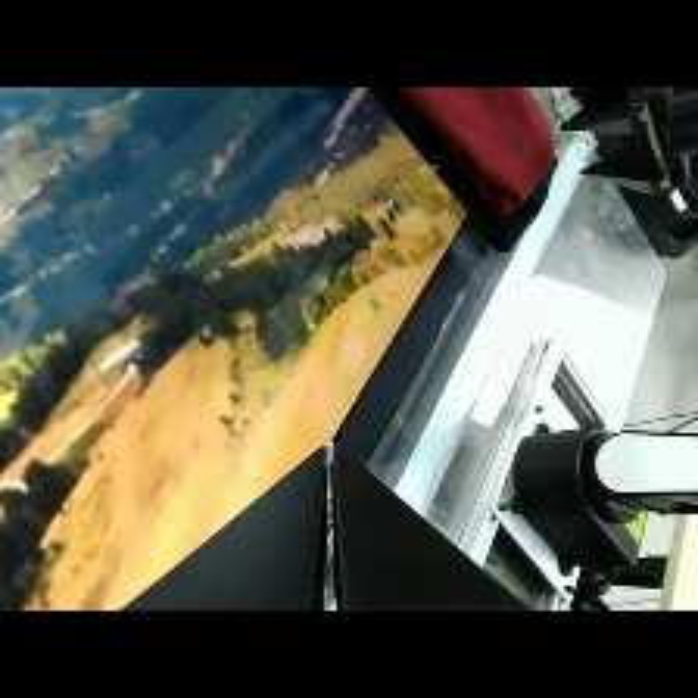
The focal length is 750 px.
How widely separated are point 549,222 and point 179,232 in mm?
527

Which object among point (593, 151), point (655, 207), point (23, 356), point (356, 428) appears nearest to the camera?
point (23, 356)

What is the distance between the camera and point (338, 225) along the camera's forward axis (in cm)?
68.9

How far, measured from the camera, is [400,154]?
768 mm

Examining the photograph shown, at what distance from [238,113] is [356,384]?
0.26 metres

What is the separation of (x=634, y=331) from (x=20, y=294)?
0.83 metres

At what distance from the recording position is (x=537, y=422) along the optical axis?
2.554 feet

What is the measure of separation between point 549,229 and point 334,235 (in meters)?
0.36

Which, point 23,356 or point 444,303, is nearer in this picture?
point 23,356

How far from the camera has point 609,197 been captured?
3.456ft

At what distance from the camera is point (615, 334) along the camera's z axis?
0.99m

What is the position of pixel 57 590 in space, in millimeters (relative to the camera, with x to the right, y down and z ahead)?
(-167, 143, 466)

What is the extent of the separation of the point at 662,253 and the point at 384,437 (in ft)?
4.86

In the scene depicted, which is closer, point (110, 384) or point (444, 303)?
point (110, 384)

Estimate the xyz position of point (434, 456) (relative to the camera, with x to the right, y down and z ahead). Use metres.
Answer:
(0.101, 0.089, 0.697)

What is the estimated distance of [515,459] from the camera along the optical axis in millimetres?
737

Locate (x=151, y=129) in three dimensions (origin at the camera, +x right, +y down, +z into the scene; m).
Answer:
(-0.134, -0.177, 0.572)

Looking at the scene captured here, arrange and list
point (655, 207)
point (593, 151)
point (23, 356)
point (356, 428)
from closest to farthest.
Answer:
point (23, 356) → point (356, 428) → point (593, 151) → point (655, 207)

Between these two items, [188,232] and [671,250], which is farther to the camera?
[671,250]

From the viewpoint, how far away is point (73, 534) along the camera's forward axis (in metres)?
0.48

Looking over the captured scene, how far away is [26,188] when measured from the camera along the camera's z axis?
0.50m

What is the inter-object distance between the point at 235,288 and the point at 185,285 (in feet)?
0.15

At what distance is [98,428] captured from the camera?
502mm
